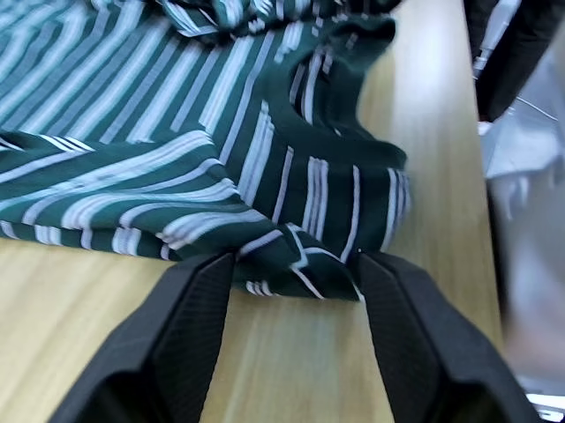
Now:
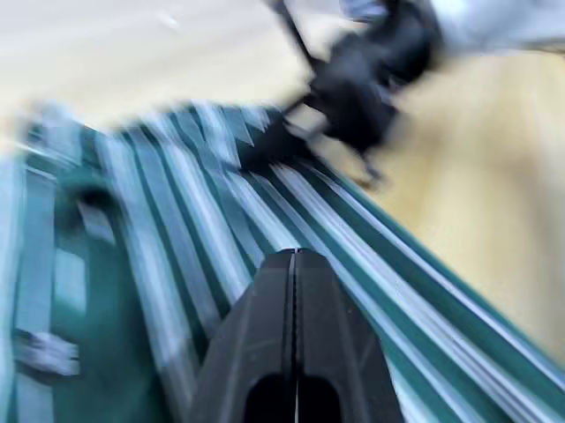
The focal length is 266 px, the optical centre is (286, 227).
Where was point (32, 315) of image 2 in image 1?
out of view
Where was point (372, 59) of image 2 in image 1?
out of view
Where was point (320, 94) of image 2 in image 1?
out of view
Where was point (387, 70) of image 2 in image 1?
out of view
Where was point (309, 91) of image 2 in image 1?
out of view
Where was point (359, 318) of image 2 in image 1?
on the gripper
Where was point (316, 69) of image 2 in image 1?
out of view
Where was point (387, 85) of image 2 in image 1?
out of view
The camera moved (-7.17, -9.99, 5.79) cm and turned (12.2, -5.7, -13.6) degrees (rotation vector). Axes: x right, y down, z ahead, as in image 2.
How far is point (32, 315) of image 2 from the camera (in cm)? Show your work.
Same point in image 1: out of view, so can't triangulate
Depth ≈ 12.4 cm
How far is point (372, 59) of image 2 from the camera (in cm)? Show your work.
Same point in image 1: out of view, so can't triangulate
Depth ≈ 20.1 cm
